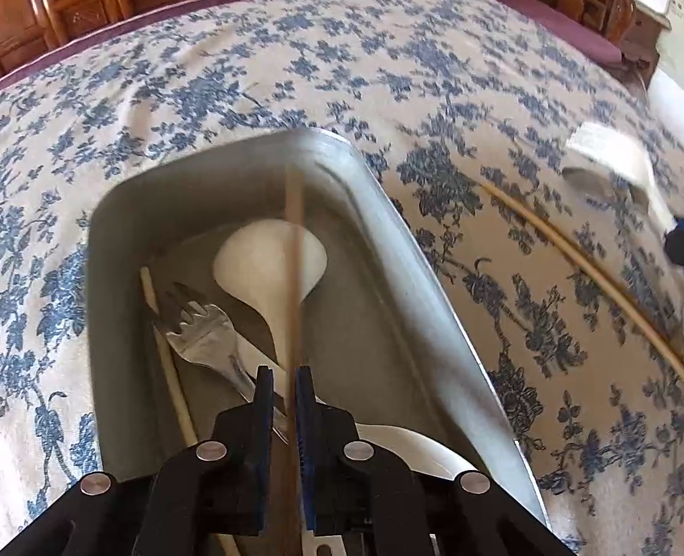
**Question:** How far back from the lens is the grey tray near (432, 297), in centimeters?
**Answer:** approximately 12.9 centimeters

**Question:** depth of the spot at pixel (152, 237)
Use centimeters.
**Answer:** approximately 17.3 centimeters

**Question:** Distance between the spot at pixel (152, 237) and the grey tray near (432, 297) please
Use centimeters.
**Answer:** approximately 13.8 centimeters

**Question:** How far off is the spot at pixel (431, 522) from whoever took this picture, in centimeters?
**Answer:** approximately 6.7 centimeters

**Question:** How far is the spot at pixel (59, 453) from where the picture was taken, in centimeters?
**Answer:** approximately 12.7 centimeters

